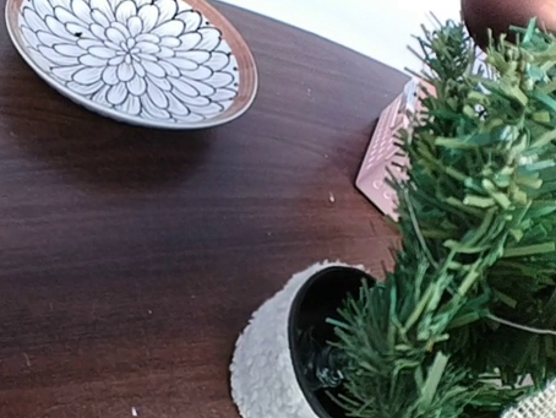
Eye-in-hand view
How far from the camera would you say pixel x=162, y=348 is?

20.6 cm

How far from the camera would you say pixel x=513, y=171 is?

7.6 cm

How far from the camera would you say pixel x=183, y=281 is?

23.6 cm

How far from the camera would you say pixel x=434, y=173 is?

9.5 cm

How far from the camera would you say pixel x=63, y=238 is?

20.4 cm

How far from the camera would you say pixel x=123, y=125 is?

27.1 cm

